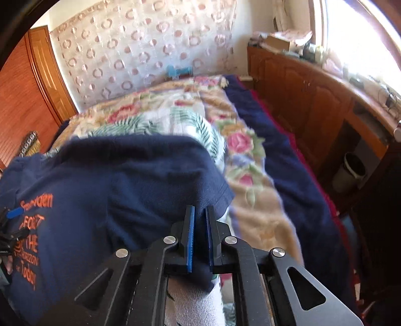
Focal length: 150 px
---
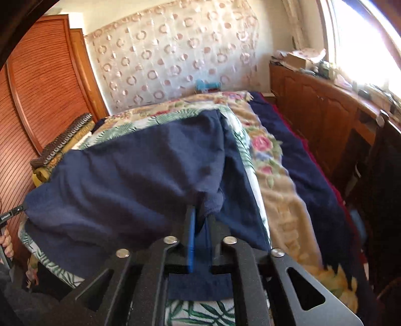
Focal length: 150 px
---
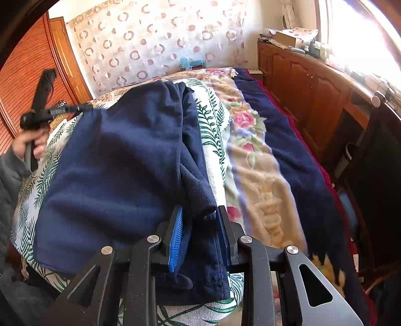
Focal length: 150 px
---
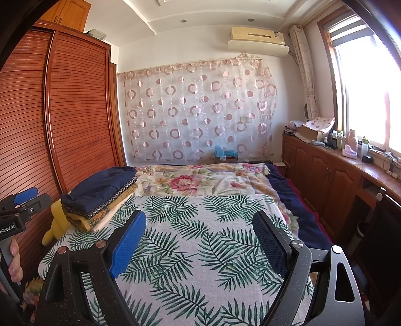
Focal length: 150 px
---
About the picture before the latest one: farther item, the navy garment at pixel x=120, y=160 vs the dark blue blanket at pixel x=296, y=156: The dark blue blanket.
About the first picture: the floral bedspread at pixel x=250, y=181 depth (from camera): 20.1 inches.
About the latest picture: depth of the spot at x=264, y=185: 42.4 inches.
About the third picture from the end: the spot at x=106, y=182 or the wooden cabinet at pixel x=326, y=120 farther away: The wooden cabinet at pixel x=326, y=120.
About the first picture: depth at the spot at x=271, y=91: 51.1 inches.
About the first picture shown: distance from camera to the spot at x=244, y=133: 25.7 inches.
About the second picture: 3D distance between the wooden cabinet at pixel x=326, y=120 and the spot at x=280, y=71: 34.4 inches.
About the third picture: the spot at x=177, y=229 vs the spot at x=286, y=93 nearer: The spot at x=177, y=229.
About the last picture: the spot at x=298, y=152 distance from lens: 61.2 inches.
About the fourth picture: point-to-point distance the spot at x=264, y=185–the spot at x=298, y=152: 35.1 inches.
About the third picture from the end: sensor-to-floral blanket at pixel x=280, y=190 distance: 20.1 inches.
